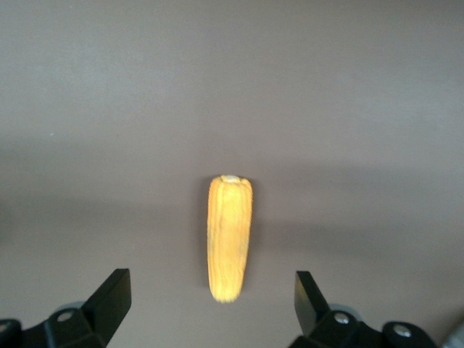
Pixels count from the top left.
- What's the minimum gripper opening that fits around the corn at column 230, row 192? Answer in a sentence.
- The true width of the corn at column 230, row 192 is 4.8 centimetres.
